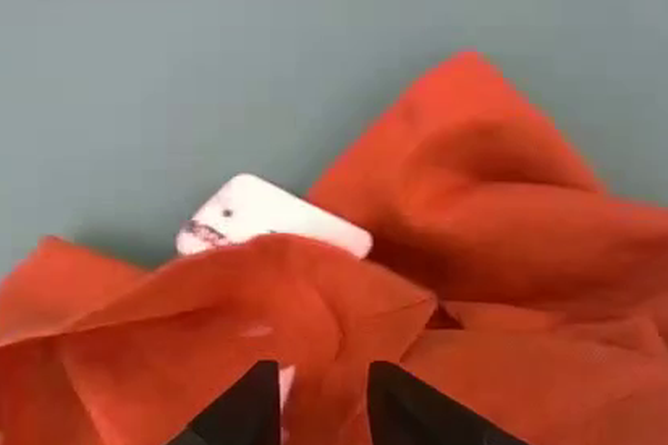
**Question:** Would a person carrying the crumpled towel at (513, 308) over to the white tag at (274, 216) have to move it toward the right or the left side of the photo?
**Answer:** Left.

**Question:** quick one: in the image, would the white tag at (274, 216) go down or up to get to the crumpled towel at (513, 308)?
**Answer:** Down.

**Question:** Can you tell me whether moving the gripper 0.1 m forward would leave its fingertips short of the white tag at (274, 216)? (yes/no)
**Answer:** No.

